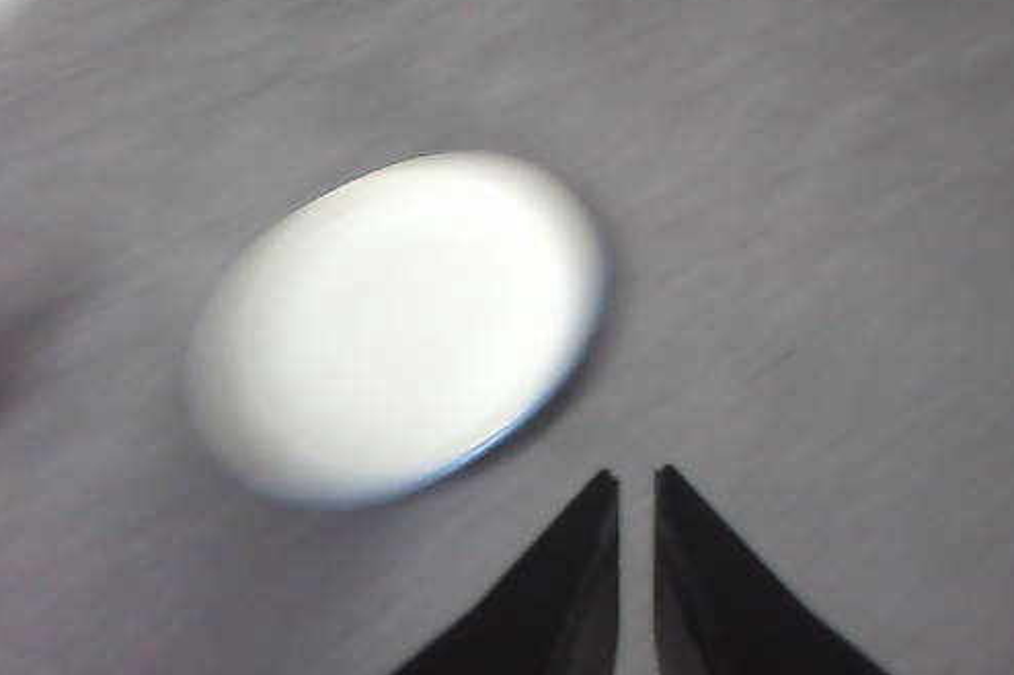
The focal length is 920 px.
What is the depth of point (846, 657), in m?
0.077
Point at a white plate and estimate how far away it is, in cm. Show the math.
Pixel: (395, 323)
Opposite edges: (208, 441), (589, 213)
Size in the image = sqrt((589 - 208)^2 + (441 - 213)^2) = 444 px
Real size: about 25.2 cm
Depth = focal length * real size / size in the image = 920 * 25.2 / 444 = 52.2 cm
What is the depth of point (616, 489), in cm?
13.0
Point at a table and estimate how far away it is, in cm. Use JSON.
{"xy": [945, 159], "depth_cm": 54.5}
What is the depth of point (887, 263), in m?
0.510
